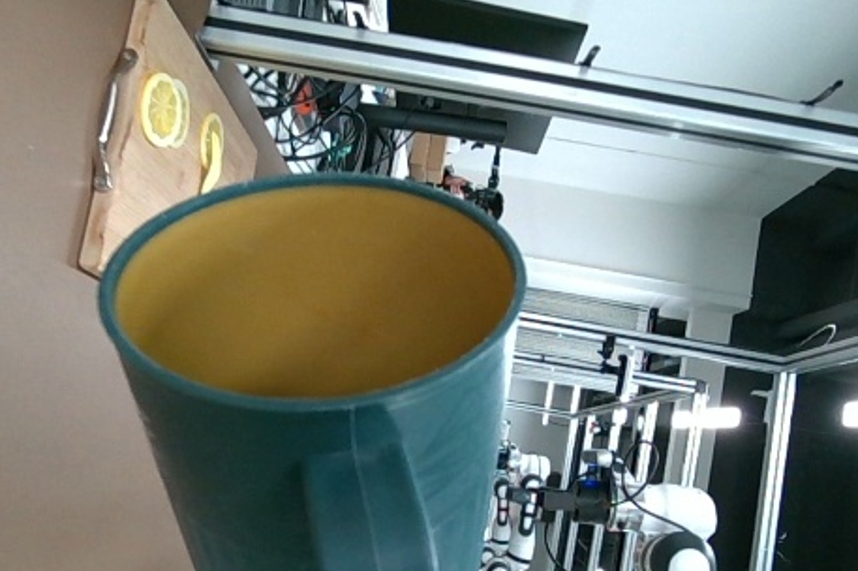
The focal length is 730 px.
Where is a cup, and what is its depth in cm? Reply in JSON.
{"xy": [310, 329], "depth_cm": 18.2}
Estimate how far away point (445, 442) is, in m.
0.12
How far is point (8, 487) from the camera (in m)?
0.52
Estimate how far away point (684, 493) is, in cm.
119.6
